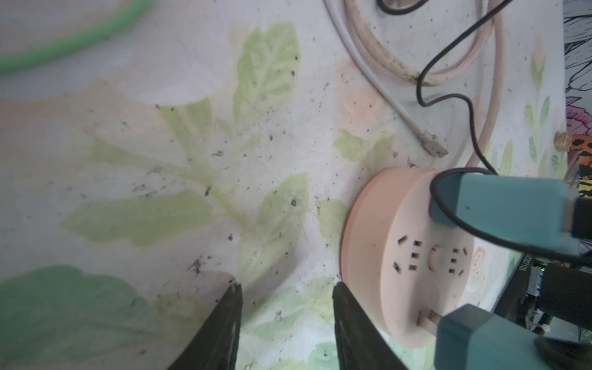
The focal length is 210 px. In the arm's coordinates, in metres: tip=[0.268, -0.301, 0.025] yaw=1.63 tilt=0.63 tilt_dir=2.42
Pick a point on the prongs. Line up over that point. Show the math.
Prongs: pixel (427, 319)
Going straight down, the gripper lands at: (274, 283)
Error right in the image ≈ 0.080 m
Error up in the image ≈ -0.025 m
Image right, in the arm's axes = (cos(yaw), sin(yaw)) = (cos(1.63), sin(1.63)) = (-0.059, 0.998)
Image up, in the arm's axes = (-sin(yaw), cos(yaw)) = (-0.998, -0.059)
Move = error right × image right + error up × image up = 0.080 × (-0.059, 0.998) + (-0.025) × (-0.998, -0.059) = (0.020, 0.081) m
Goal = tip + move = (0.268, -0.301) + (0.020, 0.081) = (0.288, -0.220) m
Length of the move = √(0.020² + 0.081²) = 0.083 m
Lined up to begin with (within 0.02 m)? 0.083 ≥ 0.02, so no
